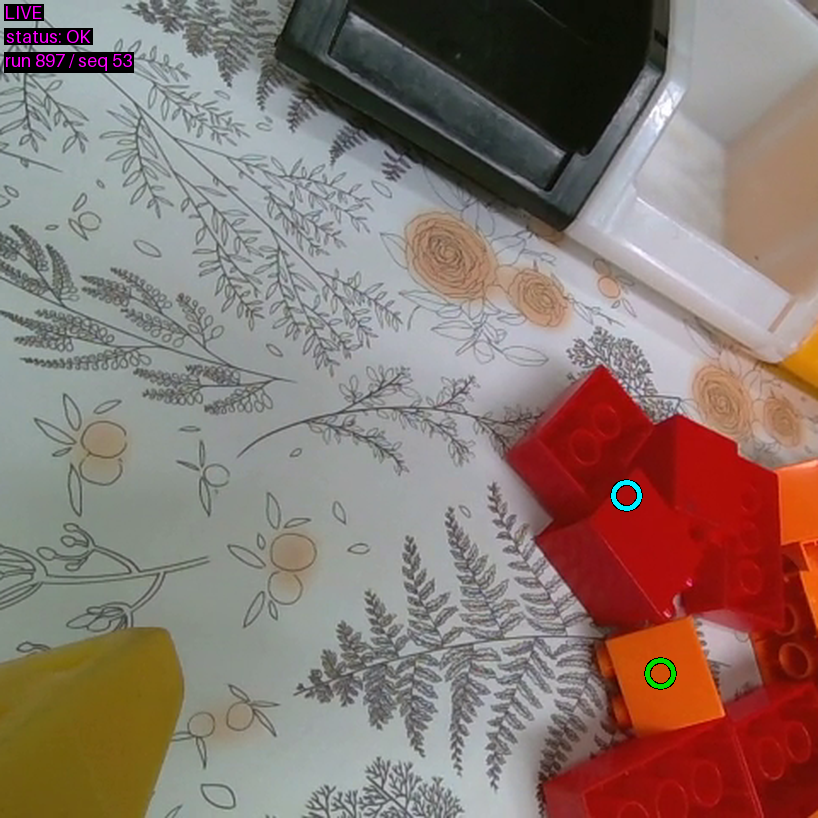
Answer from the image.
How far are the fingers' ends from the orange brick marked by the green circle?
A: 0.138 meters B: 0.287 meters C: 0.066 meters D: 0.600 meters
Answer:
A: 0.138 meters
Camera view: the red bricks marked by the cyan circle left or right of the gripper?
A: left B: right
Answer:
B: right
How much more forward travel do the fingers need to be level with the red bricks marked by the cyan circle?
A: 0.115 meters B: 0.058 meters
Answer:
A: 0.115 meters
